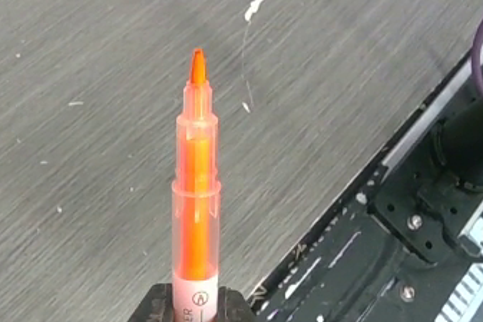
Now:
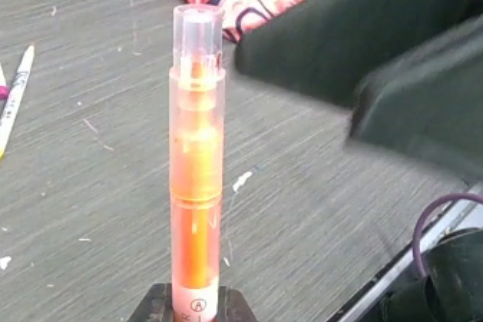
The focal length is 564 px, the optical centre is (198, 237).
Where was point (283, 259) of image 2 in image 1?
[312, 96]
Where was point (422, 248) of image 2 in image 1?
[482, 58]
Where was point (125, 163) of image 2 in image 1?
[111, 4]
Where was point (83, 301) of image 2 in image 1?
[85, 175]
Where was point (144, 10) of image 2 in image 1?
out of view
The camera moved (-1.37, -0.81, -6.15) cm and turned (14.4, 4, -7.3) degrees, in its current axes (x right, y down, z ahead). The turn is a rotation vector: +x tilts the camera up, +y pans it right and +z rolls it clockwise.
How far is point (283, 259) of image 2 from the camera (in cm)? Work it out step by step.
Match in image 1: (312, 96)
Lens distortion: small
Corrected for the turn = (312, 96) rotated by (-14.4, -4, 7.3) degrees = (276, 253)
Disparity in x = 276 - 283 = -7 px, too small to triangulate
Estimated depth ≈ 51.7 cm
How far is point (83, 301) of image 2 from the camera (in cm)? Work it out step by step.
Match in image 1: (85, 175)
Lens distortion: small
Corrected for the turn = (85, 175) rotated by (-14.4, -4, 7.3) degrees = (43, 301)
Disparity in x = 43 - 83 = -40 px
Pixels from centre = 43 - 198 = -155 px
Depth = (focal length × move right - pixels from centre × move ahead) / disparity = (564 × (-1.37) - (-155) × (-6.15)) / (-40) = (-772.68 - 953.25) / (-40) = -1725.93 / (-40) = 43.1 cm
